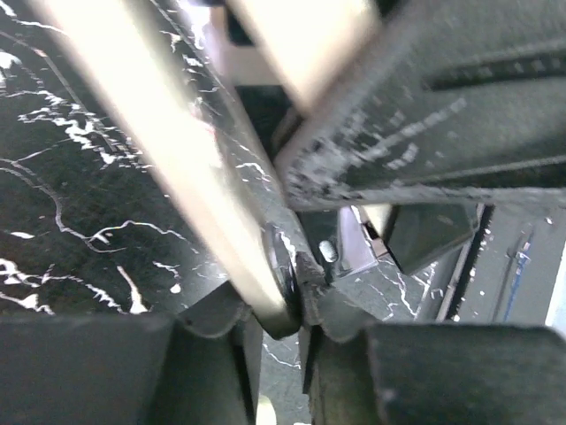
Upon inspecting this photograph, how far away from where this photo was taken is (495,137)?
0.063m

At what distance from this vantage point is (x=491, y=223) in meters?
0.362

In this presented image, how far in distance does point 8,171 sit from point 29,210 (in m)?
0.026

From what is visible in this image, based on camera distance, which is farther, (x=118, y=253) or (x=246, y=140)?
(x=246, y=140)

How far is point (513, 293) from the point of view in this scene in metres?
0.361

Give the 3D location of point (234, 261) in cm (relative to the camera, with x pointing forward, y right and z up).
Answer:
(8.7, -1.3, -1.2)

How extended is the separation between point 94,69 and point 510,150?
79 millimetres

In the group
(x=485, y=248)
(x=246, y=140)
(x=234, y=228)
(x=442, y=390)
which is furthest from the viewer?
(x=485, y=248)

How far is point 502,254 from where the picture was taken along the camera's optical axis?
1.190ft

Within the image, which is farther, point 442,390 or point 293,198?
point 293,198

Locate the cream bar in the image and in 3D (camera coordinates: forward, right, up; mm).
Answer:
[177, 168], at (74, -23, 10)

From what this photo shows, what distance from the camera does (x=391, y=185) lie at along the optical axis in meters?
0.070

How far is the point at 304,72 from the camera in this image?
0.066m

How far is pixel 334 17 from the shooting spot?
6.1 cm

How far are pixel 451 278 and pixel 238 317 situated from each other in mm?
318

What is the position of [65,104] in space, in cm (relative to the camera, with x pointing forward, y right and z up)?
(22.0, -14.1, 7.2)

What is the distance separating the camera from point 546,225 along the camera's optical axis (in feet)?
1.292

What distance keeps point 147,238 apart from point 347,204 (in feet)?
0.622
